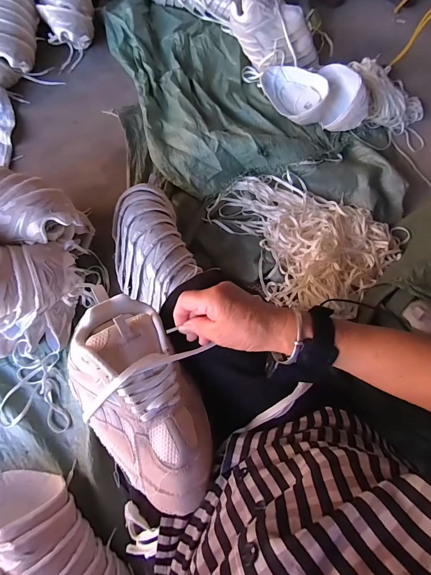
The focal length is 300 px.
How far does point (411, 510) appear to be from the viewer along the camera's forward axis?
0.217m

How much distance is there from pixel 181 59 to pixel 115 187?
51.0cm

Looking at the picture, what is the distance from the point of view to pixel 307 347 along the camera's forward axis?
304mm

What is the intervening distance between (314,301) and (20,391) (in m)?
0.757

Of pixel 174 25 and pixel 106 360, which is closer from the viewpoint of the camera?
pixel 106 360

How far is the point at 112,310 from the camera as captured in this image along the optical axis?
0.400m

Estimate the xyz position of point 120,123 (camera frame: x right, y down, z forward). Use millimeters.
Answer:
(-310, -540, 930)

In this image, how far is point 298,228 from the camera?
2.606 feet

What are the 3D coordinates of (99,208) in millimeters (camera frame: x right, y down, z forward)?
(-342, -238, 865)

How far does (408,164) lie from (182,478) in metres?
1.112

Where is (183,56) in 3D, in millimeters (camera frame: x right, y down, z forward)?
(-108, -798, 952)

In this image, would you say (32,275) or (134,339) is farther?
(32,275)

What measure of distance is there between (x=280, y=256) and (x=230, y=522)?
1.974ft

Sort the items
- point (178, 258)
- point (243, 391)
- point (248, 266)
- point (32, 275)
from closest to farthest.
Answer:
point (243, 391) < point (32, 275) < point (178, 258) < point (248, 266)

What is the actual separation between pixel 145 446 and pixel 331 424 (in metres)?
0.219

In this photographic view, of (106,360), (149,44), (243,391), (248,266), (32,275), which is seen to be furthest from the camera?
(149,44)

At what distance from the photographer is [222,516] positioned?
297 millimetres

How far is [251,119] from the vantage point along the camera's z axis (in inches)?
35.70

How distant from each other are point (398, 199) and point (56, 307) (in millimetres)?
1010

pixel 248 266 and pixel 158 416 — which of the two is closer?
pixel 158 416

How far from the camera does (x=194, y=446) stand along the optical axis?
1.174 feet

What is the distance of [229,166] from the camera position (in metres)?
0.866

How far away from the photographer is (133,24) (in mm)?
943
